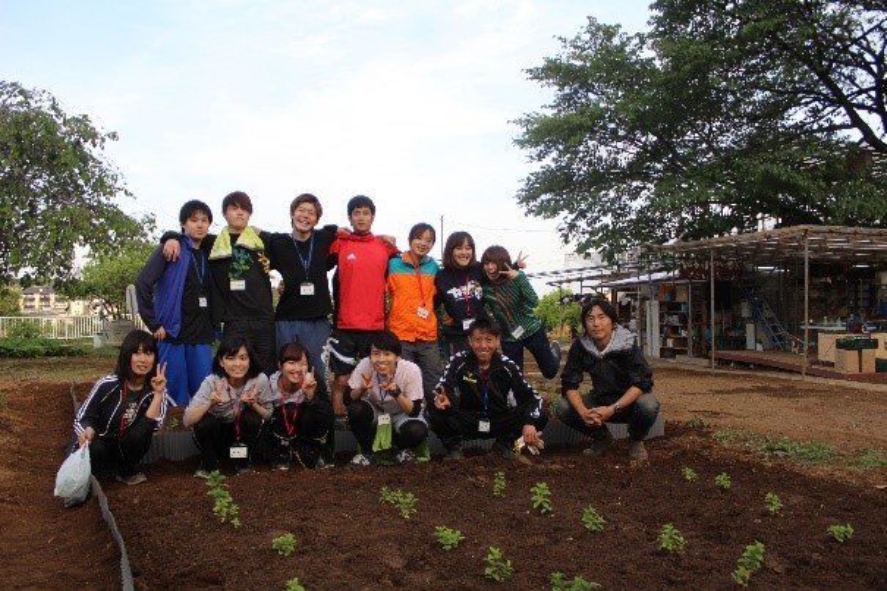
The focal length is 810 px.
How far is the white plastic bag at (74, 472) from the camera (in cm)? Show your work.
Edge pixels: (80, 446), (69, 506)
Actual size ~ 32.4 cm
Size in the image = sqrt((80 - 69)**2 + (506 - 446)**2) = 61 px
Distance from the camera = focal length * actual size / size in the image = 810 * 32.4 / 61 = 430.2 cm
